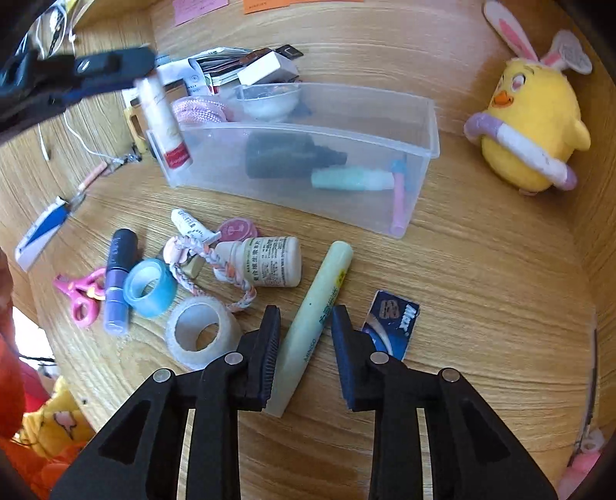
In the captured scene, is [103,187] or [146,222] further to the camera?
[103,187]

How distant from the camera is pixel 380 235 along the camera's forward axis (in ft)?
0.548

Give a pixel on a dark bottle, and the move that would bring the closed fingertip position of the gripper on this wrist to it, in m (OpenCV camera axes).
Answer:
(285,156), offset (-0.013, -0.103, 0.021)

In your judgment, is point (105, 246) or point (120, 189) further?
point (120, 189)

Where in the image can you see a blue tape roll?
(148, 287)

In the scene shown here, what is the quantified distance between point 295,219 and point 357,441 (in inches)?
6.21

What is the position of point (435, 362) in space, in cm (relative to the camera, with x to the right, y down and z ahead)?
(7.2, 5.8, 10.5)

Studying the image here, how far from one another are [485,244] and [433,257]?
58mm

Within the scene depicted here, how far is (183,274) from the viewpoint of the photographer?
145mm

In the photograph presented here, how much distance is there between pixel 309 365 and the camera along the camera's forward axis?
113 millimetres

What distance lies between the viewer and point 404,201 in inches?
5.40

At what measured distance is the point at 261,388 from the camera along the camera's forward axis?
65 mm

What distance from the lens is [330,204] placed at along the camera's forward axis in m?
0.169

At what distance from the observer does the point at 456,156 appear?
0.804 feet

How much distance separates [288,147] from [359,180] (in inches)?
2.00

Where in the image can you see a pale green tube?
(327, 285)

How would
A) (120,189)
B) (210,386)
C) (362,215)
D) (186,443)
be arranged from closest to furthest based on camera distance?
(210,386) < (186,443) < (362,215) < (120,189)

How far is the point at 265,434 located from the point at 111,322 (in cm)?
12.0

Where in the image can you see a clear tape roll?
(196, 335)

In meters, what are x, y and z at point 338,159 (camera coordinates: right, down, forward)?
(0.022, -0.058, 0.135)

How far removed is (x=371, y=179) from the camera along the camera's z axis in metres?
0.136

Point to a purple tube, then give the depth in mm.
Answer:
[118,277], 133 mm

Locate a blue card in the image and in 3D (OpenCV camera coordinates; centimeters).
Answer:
[393, 319], at (4.8, 3.4, 11.7)
